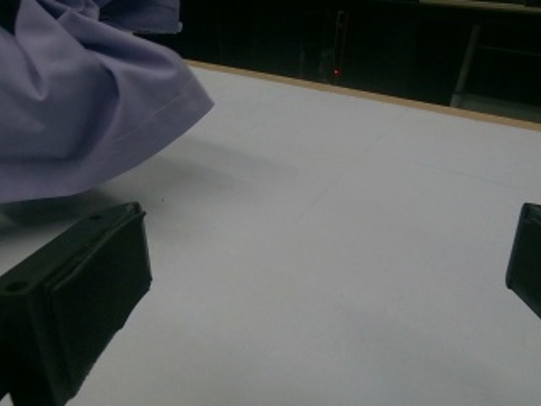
Operator: If you measured from the camera, would the surface at (251,225) or the surface at (276,166) be closer?
Robot: The surface at (251,225)
Operator: I'm wondering how far the surface at (276,166) is from the surface at (124,22). Give it in m.
Robot: 0.147 m
Operator: Along the viewing direction, how far away is the surface at (396,374) in m?
Robot: 0.150 m
Operator: Is the surface at (254,171) further away from the camera than the surface at (124,22)?
Robot: Yes
Operator: Estimate the true distance between the surface at (518,332) and the surface at (251,225). Give it in m.
Robot: 0.157 m
Operator: Estimate the camera's range to the surface at (73,158). Give it in m.
Robot: 0.218 m
Operator: Along the viewing direction, how far away is the surface at (518,332) in m?
Robot: 0.166 m
